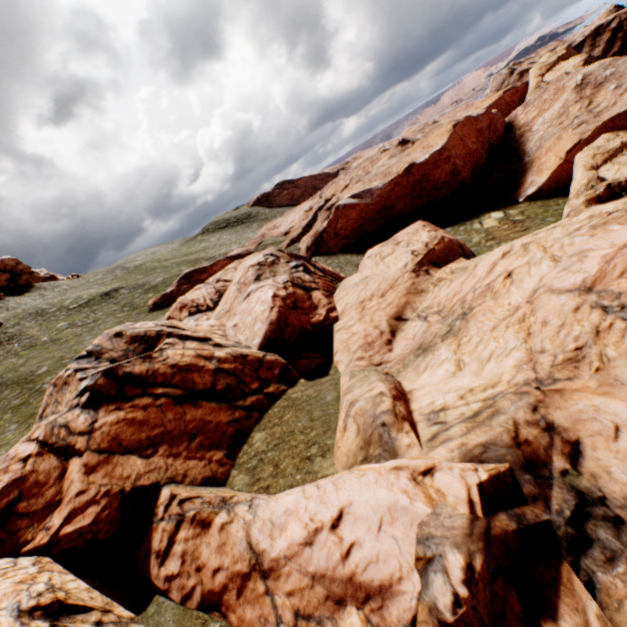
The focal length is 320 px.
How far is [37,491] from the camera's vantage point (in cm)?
1371

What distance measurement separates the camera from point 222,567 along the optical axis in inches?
454

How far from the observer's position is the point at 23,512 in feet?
43.5

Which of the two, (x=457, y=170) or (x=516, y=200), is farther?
(x=457, y=170)

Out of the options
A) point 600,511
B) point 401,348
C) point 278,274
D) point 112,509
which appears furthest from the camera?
point 278,274

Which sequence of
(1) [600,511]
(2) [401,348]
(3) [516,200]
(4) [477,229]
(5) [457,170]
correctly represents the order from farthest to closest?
(5) [457,170] > (3) [516,200] > (4) [477,229] > (2) [401,348] > (1) [600,511]

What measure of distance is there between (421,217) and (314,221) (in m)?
16.2

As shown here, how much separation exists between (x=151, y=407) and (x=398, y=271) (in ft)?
63.7

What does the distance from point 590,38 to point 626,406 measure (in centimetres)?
8711

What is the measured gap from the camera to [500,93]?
63263 mm

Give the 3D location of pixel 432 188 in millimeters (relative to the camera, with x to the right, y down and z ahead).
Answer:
(16445, -17329, 44636)

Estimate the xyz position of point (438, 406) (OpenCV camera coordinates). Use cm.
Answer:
(539, 400, 1391)

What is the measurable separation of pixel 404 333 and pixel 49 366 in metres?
35.2

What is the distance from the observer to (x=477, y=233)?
33.8 metres

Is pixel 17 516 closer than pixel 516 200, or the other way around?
pixel 17 516

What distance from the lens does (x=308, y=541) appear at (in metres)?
11.0

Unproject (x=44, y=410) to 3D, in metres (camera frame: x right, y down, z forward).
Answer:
(-15.04, 5.39, 17.77)

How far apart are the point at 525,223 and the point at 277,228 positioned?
4090 centimetres

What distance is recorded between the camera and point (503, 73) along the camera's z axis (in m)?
76.0

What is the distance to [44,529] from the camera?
12.8m

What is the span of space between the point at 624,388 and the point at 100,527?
65.3 ft

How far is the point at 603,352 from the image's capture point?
11684mm

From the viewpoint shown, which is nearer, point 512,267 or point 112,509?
point 112,509
